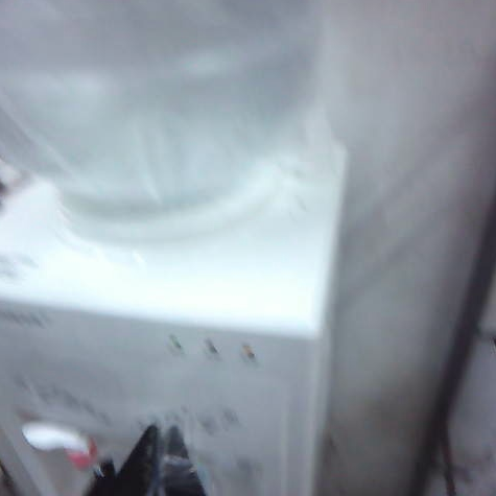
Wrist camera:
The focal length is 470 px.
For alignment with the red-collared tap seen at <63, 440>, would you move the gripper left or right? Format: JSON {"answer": "left"}
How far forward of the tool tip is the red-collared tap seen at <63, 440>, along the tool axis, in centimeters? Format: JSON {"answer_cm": 19.9}
